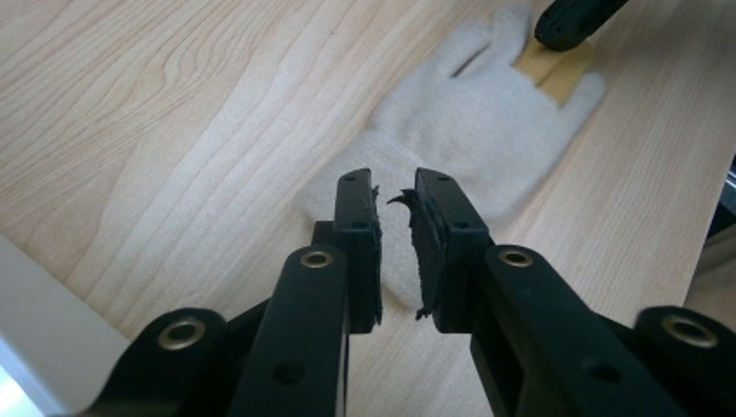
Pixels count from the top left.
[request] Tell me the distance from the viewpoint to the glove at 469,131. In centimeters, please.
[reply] 20.2 cm
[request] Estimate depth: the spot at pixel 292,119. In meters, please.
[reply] 0.194 m
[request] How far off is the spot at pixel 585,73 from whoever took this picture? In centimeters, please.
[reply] 22.9 cm
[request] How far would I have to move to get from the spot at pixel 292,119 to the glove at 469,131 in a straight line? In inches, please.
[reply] 3.7 in
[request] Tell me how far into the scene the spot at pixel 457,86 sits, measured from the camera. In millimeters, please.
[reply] 211 mm
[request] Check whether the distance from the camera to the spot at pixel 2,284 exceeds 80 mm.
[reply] yes
